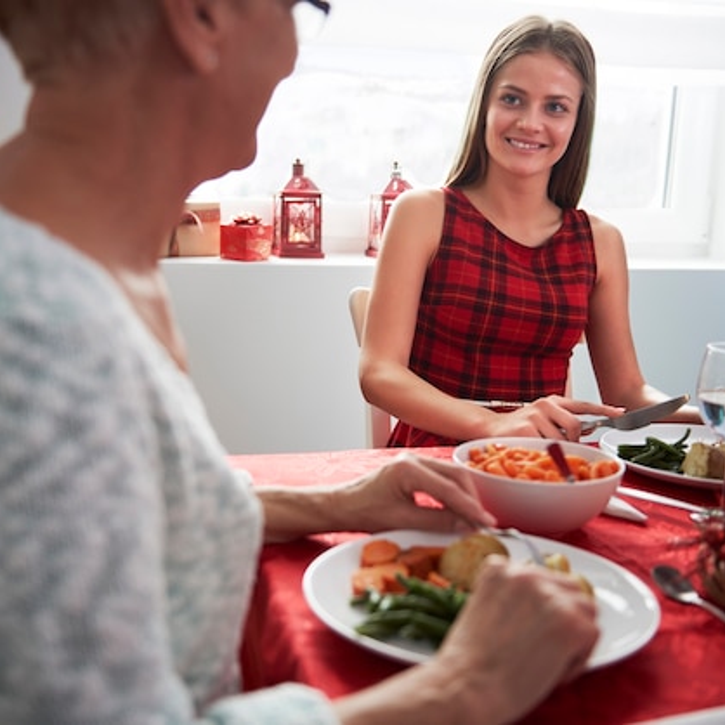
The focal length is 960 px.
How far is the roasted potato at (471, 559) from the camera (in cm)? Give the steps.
Edge pixels: (447, 580), (496, 536)
True size ~ 6.2 cm
Size in the image = sqrt((496 - 447)**2 + (580 - 536)**2) = 66 px
Distance from the camera = focal length * true size / size in the image = 960 * 6.2 / 66 = 90.2 cm
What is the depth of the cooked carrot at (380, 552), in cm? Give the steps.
Edge pixels: (360, 557), (400, 549)
True size ~ 4.1 cm
Size in the image = sqrt((400 - 360)**2 + (557 - 549)**2) = 41 px
Distance from the camera = focal length * true size / size in the image = 960 * 4.1 / 41 = 96.0 cm
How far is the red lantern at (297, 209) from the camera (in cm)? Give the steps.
Edge pixels: (298, 158), (297, 258)
True size ~ 27.5 cm
Size in the image = sqrt((298 - 297)**2 + (258 - 158)**2) = 100 px
Distance from the camera = focal length * true size / size in the image = 960 * 27.5 / 100 = 264.0 cm
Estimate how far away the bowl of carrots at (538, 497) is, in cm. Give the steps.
Edge pixels: (452, 455), (624, 473)
True size ~ 19.0 cm
Size in the image = sqrt((624 - 452)**2 + (473 - 455)**2) = 173 px
Distance from the camera = focal length * true size / size in the image = 960 * 19.0 / 173 = 105.4 cm
